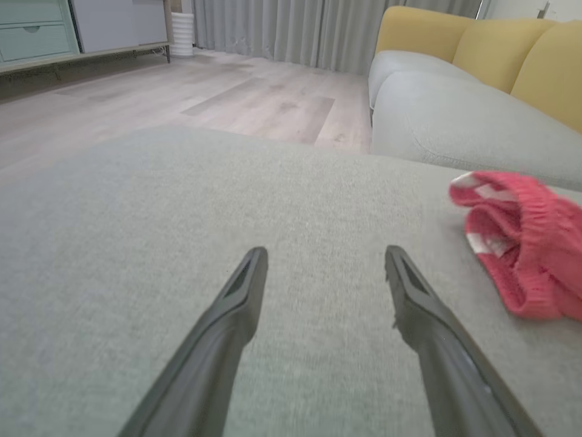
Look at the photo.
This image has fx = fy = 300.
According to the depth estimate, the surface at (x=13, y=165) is 1.04 m from the camera.
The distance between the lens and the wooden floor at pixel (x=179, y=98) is 1.82 m.
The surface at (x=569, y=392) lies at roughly 0.13 m from the camera.
